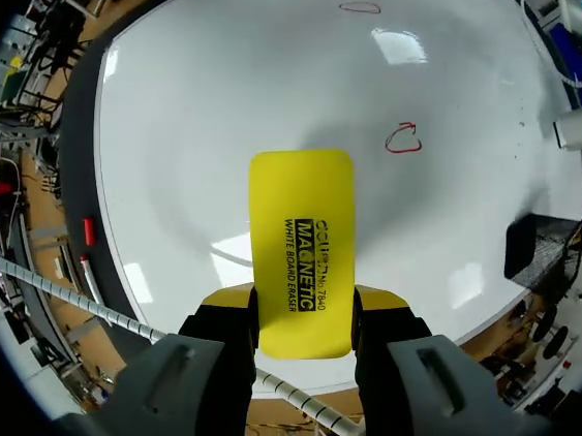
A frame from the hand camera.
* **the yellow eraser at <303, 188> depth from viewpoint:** 9.0 centimetres
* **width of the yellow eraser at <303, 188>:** 4.3 centimetres
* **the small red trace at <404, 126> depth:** 17.7 centimetres
